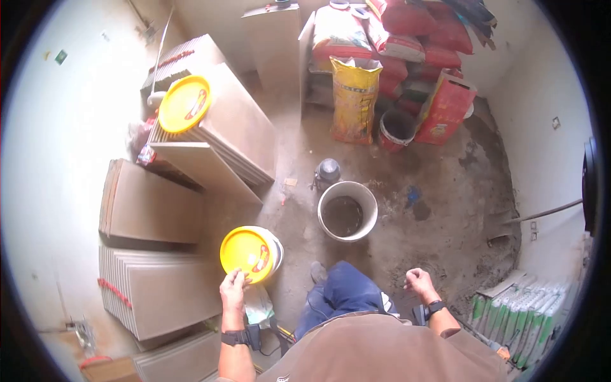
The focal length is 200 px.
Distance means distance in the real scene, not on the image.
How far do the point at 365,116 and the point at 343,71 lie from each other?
0.34 meters

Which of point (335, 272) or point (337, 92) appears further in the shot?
point (337, 92)

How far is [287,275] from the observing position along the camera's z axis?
1.19 m

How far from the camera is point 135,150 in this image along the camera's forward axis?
2.705ft

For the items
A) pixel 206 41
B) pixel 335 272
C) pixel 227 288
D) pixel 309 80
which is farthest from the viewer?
pixel 309 80

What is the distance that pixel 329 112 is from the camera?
140.2 cm

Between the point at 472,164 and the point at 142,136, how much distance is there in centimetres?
224.7

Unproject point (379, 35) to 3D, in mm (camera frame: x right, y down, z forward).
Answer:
(434, -814, 751)

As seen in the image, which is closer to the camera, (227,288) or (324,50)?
(227,288)

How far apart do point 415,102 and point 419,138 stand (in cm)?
27.6

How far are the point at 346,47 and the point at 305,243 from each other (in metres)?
1.21

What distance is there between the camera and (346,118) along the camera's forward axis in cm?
110.4

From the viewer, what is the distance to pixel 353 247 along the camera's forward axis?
117.8 cm

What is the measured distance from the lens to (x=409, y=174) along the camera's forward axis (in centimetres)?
124.5

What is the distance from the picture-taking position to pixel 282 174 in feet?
4.52

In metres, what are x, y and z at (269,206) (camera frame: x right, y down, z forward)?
(-0.197, 0.127, 1.322)

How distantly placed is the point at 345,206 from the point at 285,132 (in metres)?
0.70

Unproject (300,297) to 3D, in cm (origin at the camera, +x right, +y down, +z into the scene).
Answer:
(1.1, 71.9, 113.8)

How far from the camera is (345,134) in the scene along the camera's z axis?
3.997 feet

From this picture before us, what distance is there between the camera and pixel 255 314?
0.91 metres

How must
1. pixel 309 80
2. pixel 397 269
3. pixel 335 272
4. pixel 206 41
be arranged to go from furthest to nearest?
pixel 309 80 > pixel 397 269 > pixel 206 41 > pixel 335 272

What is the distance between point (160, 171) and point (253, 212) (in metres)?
0.67

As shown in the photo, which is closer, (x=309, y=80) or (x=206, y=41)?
(x=206, y=41)
